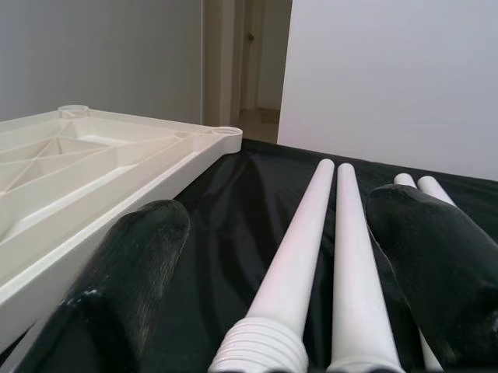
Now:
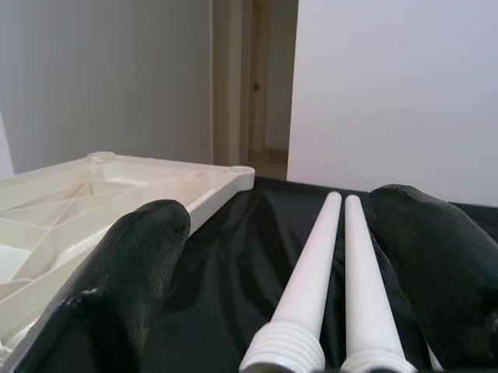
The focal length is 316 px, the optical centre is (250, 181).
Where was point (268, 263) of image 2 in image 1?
[251, 237]
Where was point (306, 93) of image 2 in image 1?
[303, 47]
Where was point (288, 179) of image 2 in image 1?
[278, 142]
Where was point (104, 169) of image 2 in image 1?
[76, 124]
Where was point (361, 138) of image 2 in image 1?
[359, 101]
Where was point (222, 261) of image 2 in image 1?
[200, 233]
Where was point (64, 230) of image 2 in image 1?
[22, 195]
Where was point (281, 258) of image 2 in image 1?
[265, 231]
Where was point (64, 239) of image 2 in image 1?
[22, 205]
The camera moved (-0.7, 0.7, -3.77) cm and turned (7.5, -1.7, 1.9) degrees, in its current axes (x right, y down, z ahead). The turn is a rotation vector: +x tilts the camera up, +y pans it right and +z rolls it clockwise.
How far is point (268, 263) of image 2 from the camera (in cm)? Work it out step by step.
Same point in image 1: (251, 237)
Lens distortion: small
Corrected for the turn = (251, 237) rotated by (-7.5, 1.7, -1.9) degrees = (263, 281)
Shift in y = 281 - 263 = 18 px
Pixels from centre = 281 - 181 = 100 px
Depth = (focal length * move down - pixels from centre * move ahead) / shift = (316 * 0.7 - 100 * (-3.77)) / 18 = (221.2 - (-377)) / 18 = 598.2 / 18 = 33.2 cm
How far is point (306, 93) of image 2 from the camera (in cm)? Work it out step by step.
Same point in image 1: (303, 47)
Lens distortion: small
Corrected for the turn = (303, 47) rotated by (-7.5, 1.7, -1.9) degrees = (306, 91)
Shift in y = 91 - 93 = -2 px, too small to triangulate
Depth by eye: about 62.4 cm
